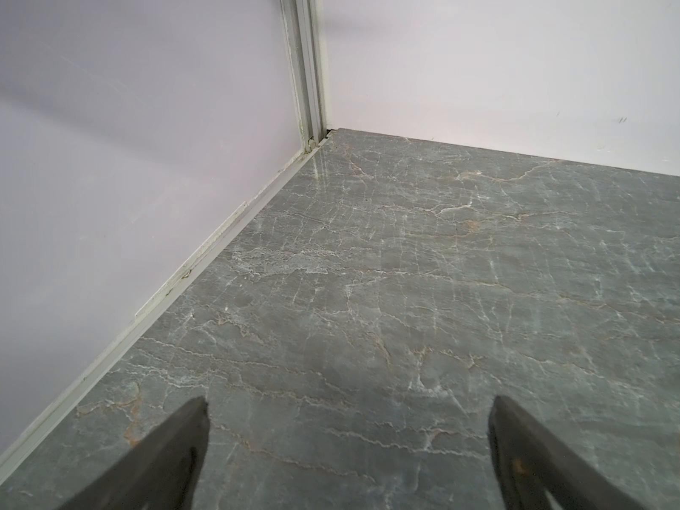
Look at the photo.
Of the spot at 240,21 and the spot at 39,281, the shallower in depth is the spot at 39,281.
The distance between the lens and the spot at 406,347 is 20 cm.
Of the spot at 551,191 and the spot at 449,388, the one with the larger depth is the spot at 551,191.
